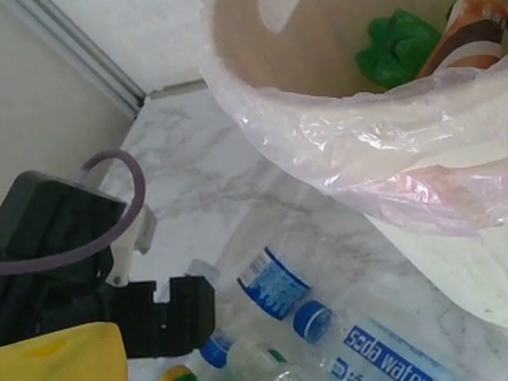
What distance is the green bottle from the robot's fingertips? [mm]
Answer:
About 311 mm.
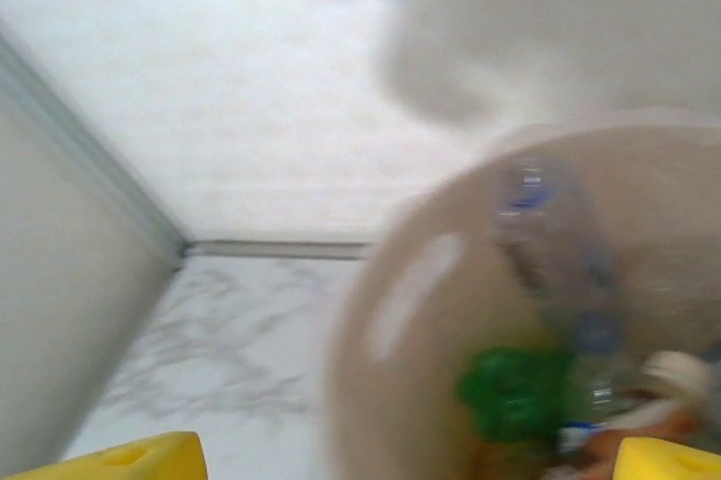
What distance is the green bottle at (516, 388) from the robot's fingertips? [mm]
Answer:
About 255 mm.
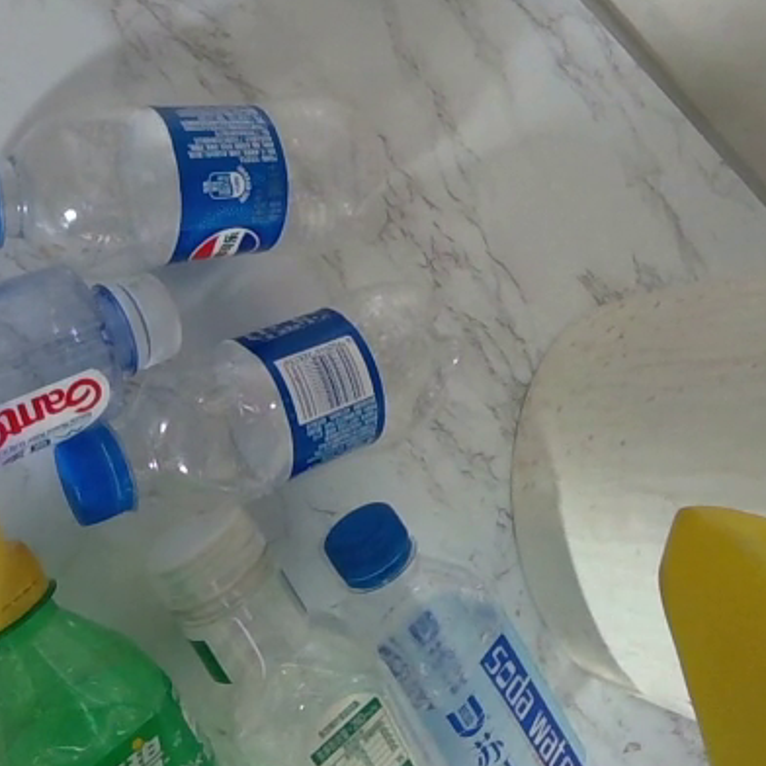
What distance is the plastic bottles at (231, 403) from the robot's fingertips? [mm]
Answer:
About 170 mm.
